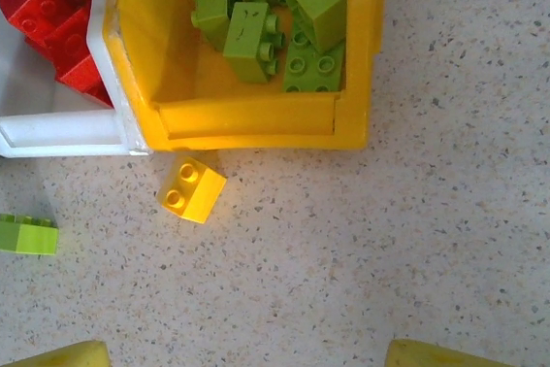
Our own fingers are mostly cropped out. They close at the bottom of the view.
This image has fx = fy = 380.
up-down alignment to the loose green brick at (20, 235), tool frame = 0.044 metres down
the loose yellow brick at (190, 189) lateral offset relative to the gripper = 0.029 metres to the left
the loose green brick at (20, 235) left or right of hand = Left
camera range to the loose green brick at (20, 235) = 0.243 metres
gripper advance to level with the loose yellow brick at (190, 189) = 0.124 metres
